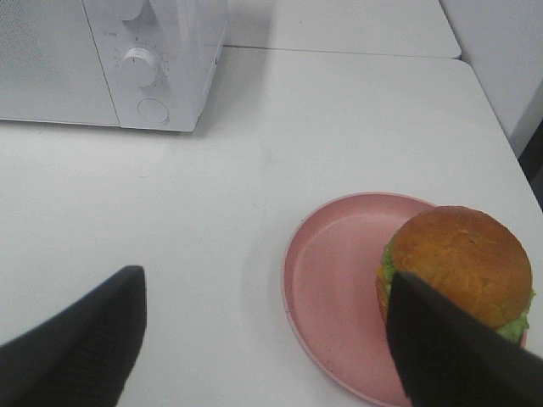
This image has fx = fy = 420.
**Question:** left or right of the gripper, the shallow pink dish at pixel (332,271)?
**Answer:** right

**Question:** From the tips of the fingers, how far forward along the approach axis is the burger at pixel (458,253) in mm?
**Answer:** approx. 159 mm

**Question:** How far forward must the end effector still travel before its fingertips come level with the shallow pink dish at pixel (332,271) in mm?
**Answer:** approx. 246 mm

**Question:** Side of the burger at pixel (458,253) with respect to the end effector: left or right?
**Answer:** right

